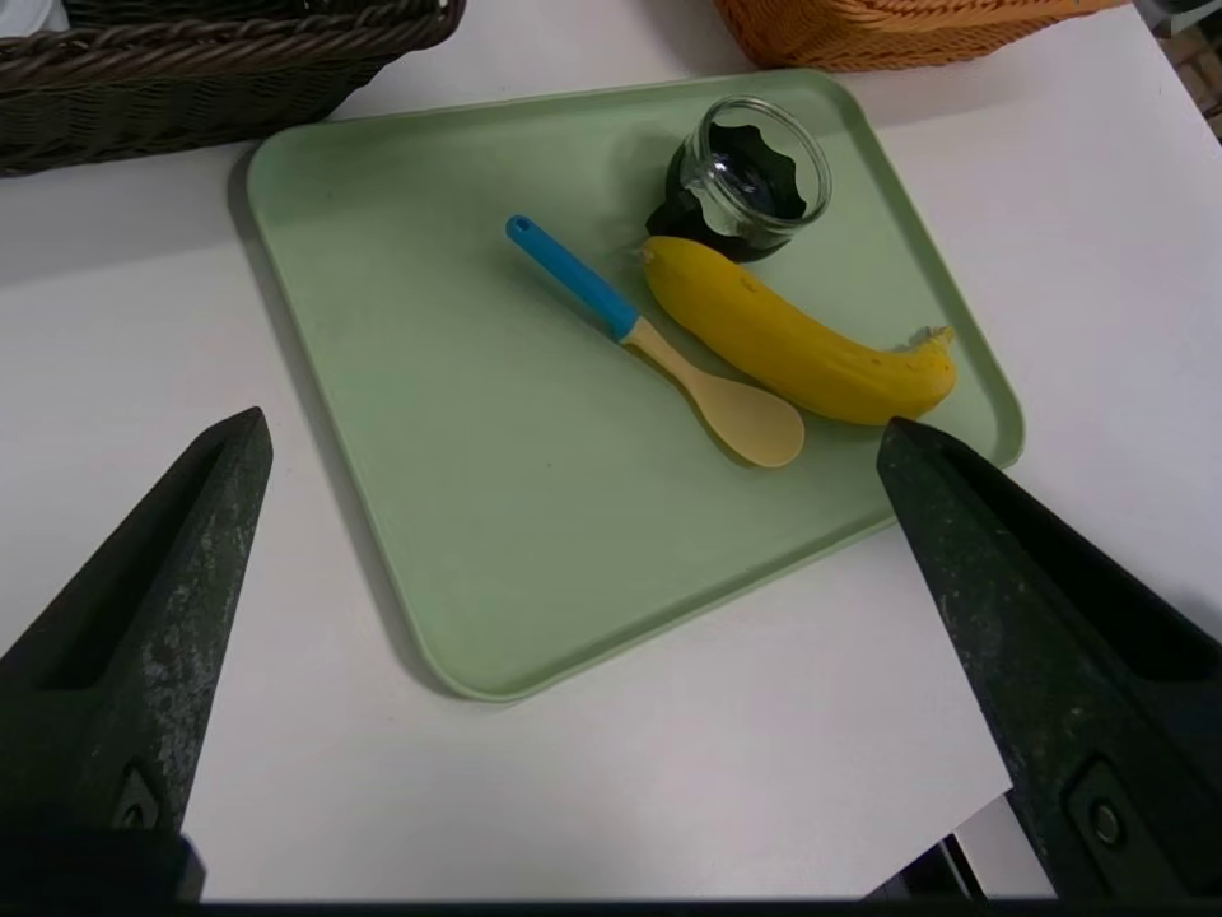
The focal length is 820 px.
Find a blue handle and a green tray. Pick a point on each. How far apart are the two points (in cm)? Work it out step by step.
Blue handle: pixel (528, 237), depth ≈ 37.9 cm
Green tray: pixel (574, 524), depth ≈ 36.4 cm
Gap across the image ≈ 13.2 cm
Depth gap = 37.9 - 36.4 = 1.5 cm
Distance = √(gap across the image² + depth gap²) = √(13.2² + 1.5²) = 13.3 cm
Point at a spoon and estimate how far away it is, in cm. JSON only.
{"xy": [755, 422], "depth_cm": 40.5}
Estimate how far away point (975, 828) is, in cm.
42.7
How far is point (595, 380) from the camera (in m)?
0.390
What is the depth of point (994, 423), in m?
0.472
